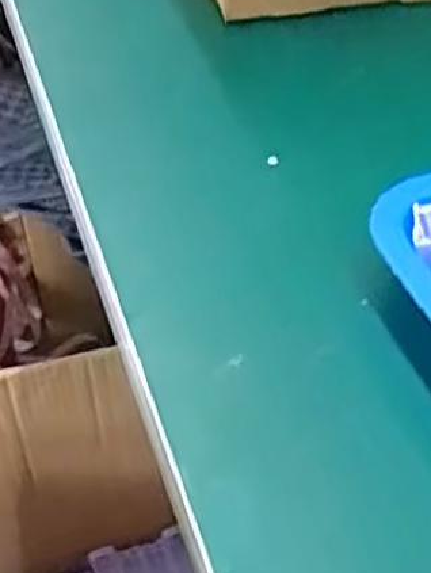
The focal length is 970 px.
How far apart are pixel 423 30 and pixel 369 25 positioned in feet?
0.132

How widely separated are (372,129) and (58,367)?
342 mm

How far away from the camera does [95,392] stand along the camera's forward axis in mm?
861

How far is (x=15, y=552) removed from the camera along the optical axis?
3.101ft

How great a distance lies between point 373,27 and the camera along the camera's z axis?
64.3 cm

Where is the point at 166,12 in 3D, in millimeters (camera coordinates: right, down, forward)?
(-35, -193, 686)

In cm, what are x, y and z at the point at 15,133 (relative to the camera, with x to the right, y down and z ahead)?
(-19.3, -14.8, 94.3)

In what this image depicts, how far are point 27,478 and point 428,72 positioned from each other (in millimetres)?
506

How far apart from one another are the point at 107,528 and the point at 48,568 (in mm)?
83

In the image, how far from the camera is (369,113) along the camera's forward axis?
27.27 inches

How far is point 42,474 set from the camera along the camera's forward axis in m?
0.893

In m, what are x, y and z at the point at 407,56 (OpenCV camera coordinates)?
(0.132, -0.158, 0.662)

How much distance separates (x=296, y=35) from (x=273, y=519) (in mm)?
434

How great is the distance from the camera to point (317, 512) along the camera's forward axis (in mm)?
865

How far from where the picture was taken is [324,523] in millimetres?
859

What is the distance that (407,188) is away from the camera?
43.0 cm

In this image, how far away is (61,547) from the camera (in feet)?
3.151
